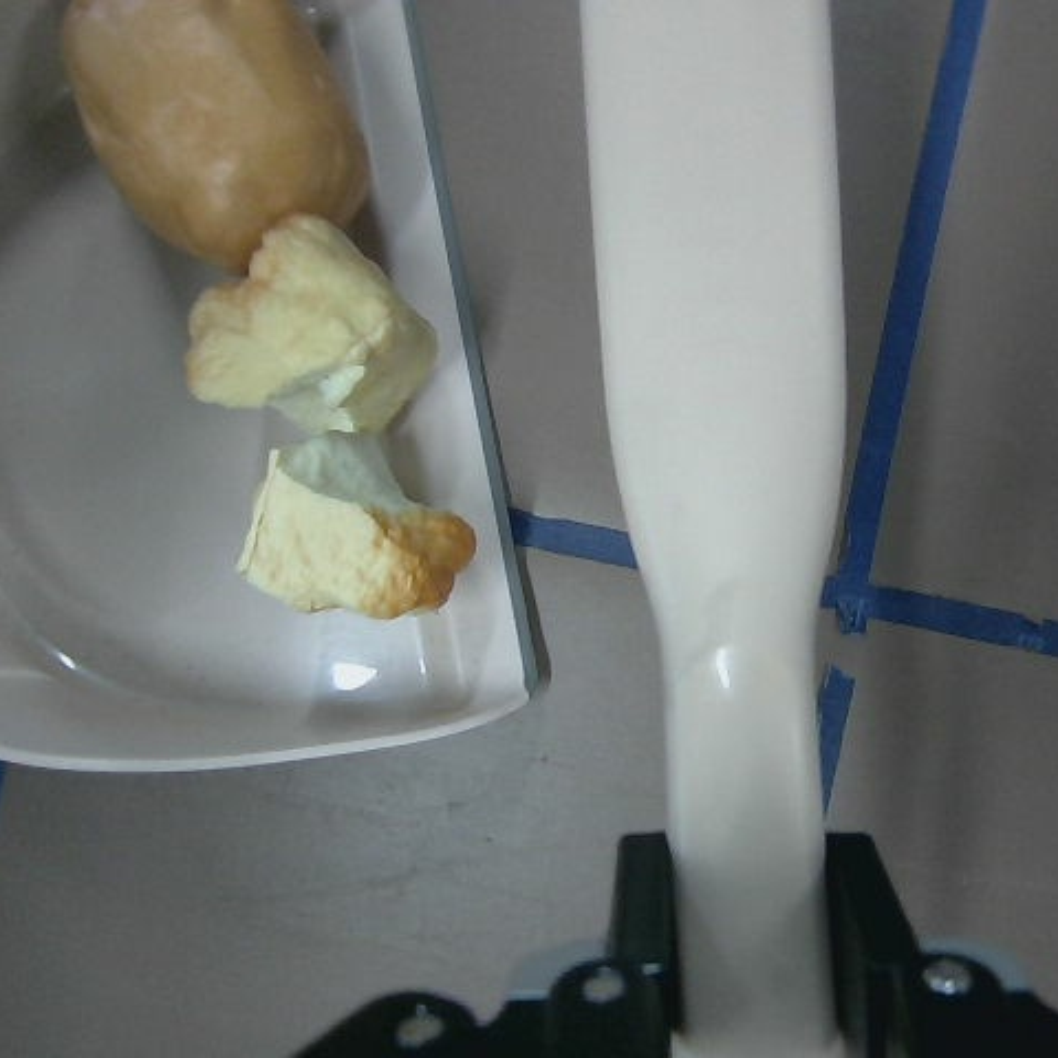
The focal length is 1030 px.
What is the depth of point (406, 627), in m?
0.277
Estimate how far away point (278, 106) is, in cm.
23.7
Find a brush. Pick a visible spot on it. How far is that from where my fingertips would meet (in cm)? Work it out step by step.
Where the fingertips would meet: at (743, 898), depth ≈ 16.0 cm
Brush: at (713, 397), depth ≈ 16.0 cm
Ahead = object depth - fingertip depth = 16.0 - 16.0 = 0.0 cm
Right of the fingertips ≈ -0.5 cm
Down from the fingertips ≈ -7.8 cm
Total distance = √(ahead² + right² + down²) = √(0.0² + (-0.5)² + (-7.8)²) = 7.8 cm
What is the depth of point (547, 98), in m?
0.278
